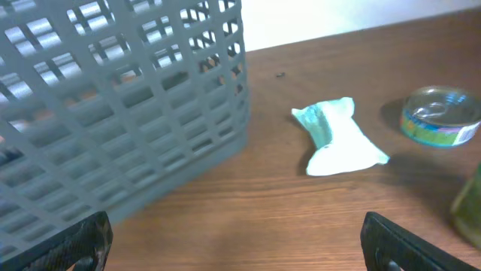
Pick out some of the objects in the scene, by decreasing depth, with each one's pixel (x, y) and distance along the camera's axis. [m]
1. tin can: [434, 116]; 0.276 m
2. gray plastic basket: [113, 106]; 0.204 m

